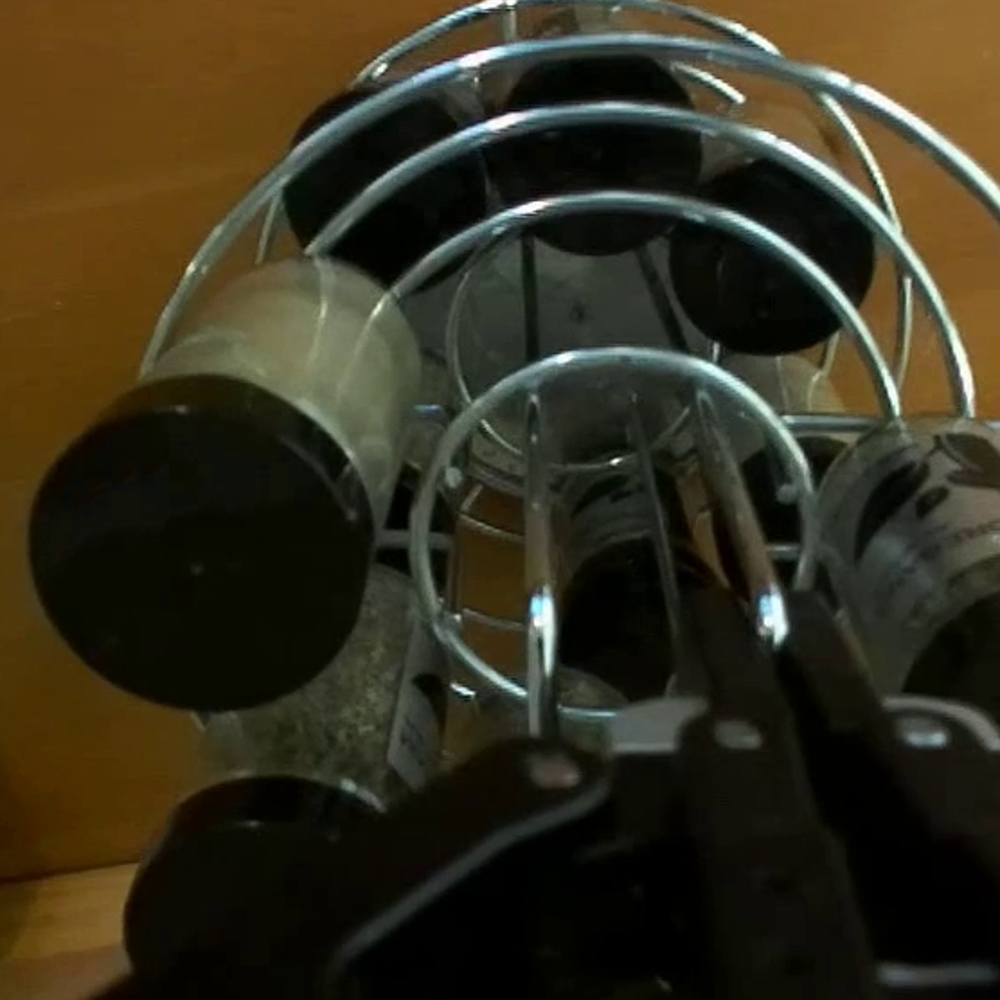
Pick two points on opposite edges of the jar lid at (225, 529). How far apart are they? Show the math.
Physical size ≈ 4.8 cm
Edges: (89, 665), (325, 430)
Apparent size = √((325 − 89)² + (665 − 430)²) = 333 px
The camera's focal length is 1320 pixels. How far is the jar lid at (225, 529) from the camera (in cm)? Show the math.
Distance from the camera = focal length × physical size / apparent size = 1320 × 4.8 / 333 = 19.0 cm
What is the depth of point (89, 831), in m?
0.451
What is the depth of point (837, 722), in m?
0.134
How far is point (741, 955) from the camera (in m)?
0.088
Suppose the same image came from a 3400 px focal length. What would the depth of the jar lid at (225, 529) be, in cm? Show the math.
Distance from the camera = focal length × physical size / apparent size = 3400 × 4.8 / 333 = 49.0 cm
